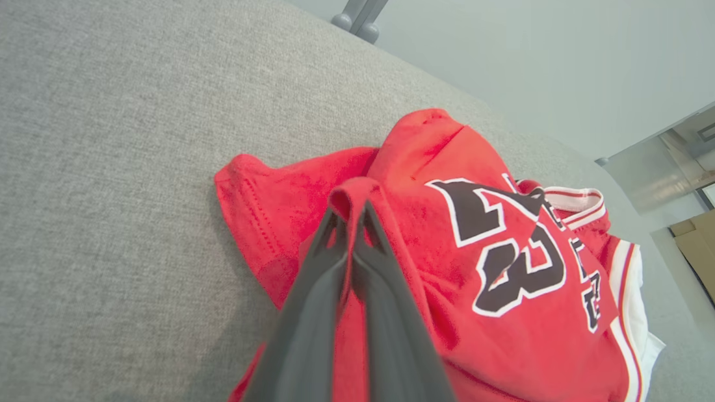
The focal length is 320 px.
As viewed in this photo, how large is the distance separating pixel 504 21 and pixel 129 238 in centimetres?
76.2

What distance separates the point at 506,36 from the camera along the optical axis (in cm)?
68.0

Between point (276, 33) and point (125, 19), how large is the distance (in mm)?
109

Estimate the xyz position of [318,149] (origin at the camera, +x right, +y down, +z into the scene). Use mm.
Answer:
(-26, -34, 208)

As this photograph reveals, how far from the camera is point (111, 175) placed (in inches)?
5.34

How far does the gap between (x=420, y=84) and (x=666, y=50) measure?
2.611 ft

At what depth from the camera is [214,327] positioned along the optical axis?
0.437ft

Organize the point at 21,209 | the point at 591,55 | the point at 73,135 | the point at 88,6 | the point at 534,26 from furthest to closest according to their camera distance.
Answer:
the point at 591,55, the point at 534,26, the point at 88,6, the point at 73,135, the point at 21,209

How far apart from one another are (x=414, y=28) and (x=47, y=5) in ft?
2.058

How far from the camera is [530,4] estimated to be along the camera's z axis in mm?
621

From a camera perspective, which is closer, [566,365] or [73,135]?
[73,135]

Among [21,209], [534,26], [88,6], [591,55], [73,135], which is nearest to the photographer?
[21,209]

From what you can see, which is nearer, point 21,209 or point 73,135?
point 21,209

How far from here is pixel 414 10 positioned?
0.616 m

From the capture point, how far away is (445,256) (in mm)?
154

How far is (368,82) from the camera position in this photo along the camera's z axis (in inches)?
11.19

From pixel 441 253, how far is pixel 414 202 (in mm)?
27

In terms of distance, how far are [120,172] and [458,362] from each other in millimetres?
173

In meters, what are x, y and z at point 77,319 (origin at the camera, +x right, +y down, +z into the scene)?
(-0.104, 0.044, 0.110)

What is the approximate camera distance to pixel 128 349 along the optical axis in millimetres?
115

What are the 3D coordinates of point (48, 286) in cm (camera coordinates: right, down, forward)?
(-11.5, 3.2, 10.9)

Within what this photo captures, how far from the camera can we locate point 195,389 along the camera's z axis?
12.1 centimetres
